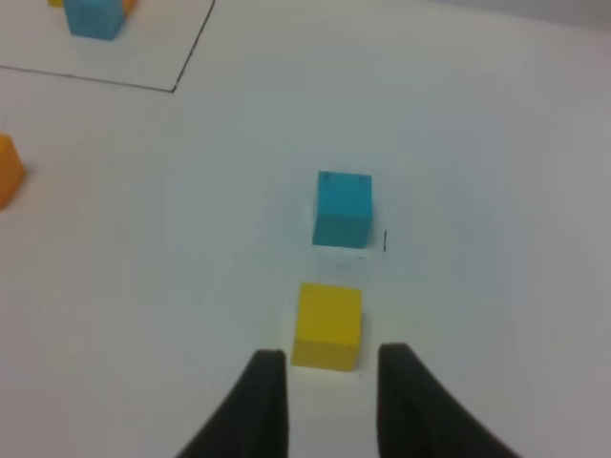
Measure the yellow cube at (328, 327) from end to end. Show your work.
Physical size ≈ 5.3 cm
Edges: (324, 368), (333, 285)
Apparent size = sqrt((333 - 324)^2 + (368 - 285)^2) = 83 px
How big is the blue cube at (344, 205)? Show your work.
Physical size ≈ 5.4 cm
Edges: (341, 246), (347, 174)
Apparent size = sqrt((347 - 341)^2 + (246 - 174)^2) = 72 px
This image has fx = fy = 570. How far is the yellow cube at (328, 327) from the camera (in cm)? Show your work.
Depth = focal length * physical size / apparent size = 570 * 5.3 / 83 = 36.4 cm
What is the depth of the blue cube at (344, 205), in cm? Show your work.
Depth = focal length * physical size / apparent size = 570 * 5.4 / 72 = 42.8 cm
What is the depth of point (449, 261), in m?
0.43
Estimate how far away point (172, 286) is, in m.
0.40
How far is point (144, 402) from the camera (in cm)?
35.0
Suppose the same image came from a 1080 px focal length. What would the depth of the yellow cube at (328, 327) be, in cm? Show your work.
Depth = focal length * physical size / apparent size = 1080 * 5.3 / 83 = 69.0 cm
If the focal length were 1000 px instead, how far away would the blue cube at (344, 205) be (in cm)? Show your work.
Depth = focal length * physical size / apparent size = 1000 * 5.4 / 72 = 75.0 cm
